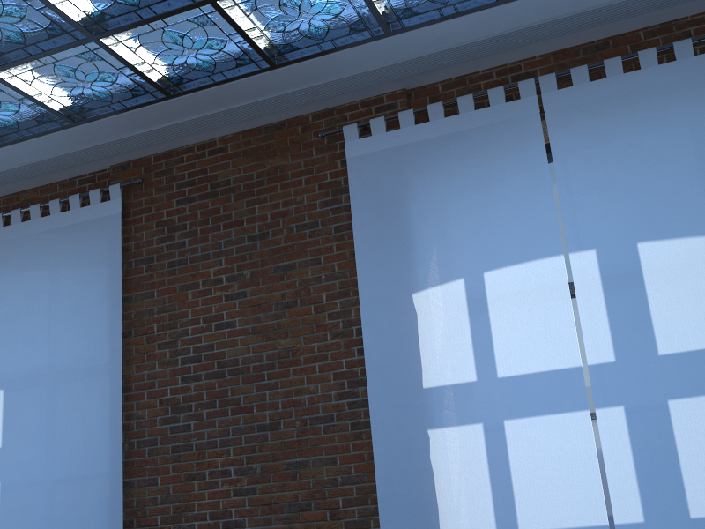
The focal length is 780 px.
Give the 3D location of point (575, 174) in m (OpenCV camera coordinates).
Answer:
(1.35, -0.55, 4.70)

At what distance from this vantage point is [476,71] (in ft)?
17.2

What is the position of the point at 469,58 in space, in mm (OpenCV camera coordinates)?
(756, -1330, 5050)

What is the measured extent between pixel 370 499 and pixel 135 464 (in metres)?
1.74

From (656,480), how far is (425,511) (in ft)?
4.30

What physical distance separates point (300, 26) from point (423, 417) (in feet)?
7.97

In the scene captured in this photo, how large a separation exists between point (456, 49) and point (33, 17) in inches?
97.3

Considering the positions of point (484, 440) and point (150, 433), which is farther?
point (150, 433)

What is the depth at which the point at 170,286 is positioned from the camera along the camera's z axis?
18.6 ft

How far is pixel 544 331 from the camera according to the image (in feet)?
14.9

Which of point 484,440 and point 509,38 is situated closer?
point 484,440

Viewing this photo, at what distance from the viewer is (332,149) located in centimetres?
546

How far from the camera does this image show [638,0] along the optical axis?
4.58 metres

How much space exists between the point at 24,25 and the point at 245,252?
198 centimetres

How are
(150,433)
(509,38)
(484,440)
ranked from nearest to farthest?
(484,440)
(509,38)
(150,433)

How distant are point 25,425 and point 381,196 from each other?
310 centimetres

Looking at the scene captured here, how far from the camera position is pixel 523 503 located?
4.35 meters

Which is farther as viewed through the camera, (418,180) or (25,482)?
(25,482)

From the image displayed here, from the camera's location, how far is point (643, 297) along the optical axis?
4.39m

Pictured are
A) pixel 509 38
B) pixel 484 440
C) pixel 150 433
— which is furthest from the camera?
pixel 150 433

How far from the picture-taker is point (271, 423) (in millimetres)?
5122

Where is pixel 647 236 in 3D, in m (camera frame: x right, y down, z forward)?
(1.70, -0.16, 4.46)

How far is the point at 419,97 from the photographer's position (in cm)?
534
